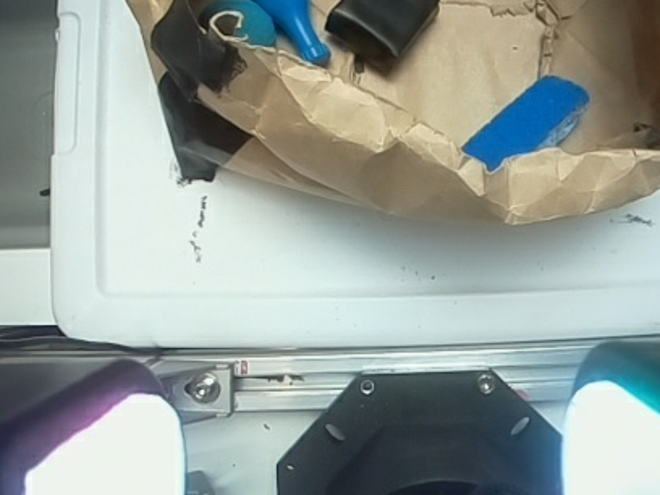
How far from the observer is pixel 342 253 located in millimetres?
282

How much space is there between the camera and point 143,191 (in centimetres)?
28.9

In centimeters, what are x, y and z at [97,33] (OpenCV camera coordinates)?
(-13.0, -11.9, 29.0)

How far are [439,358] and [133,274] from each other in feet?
0.550

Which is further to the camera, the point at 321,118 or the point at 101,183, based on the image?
the point at 101,183

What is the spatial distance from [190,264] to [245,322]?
4.3 centimetres

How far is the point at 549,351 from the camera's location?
27.5 cm

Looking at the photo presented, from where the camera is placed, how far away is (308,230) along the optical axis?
11.15 inches

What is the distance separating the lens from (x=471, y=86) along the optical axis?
28.6cm

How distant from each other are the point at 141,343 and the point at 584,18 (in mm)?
300

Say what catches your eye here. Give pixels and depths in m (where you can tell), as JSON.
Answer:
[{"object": "white worktop", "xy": [414, 267], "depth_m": 0.279}, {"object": "paper bag", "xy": [398, 156]}]

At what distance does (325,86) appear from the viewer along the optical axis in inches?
7.09

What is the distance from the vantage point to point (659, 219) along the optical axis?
0.271 m

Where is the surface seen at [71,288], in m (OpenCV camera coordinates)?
(-0.139, 0.023, 0.292)

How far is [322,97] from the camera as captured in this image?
0.589ft

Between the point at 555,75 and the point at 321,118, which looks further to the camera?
the point at 555,75

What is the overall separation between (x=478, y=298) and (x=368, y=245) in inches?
2.50
